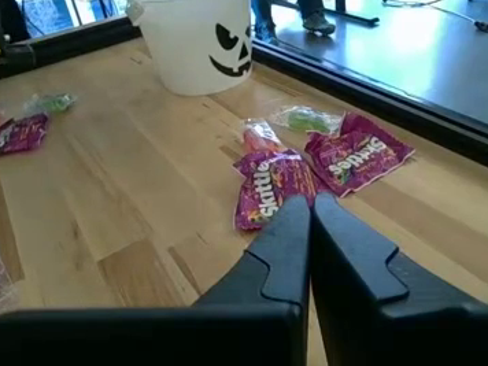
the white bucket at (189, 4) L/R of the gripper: Left
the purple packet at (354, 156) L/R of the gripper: Right
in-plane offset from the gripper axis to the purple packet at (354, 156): Right: 2.3in / down: 3.4in
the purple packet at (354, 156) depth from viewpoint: 14.3in
